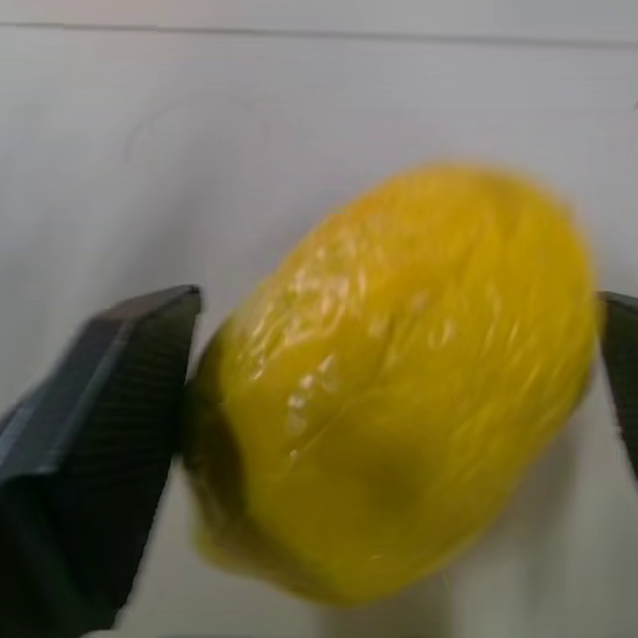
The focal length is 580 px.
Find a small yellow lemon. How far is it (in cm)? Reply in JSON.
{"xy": [380, 394], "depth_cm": 7.2}
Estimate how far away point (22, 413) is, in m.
0.061
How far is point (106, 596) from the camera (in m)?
0.064
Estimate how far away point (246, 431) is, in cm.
7.2
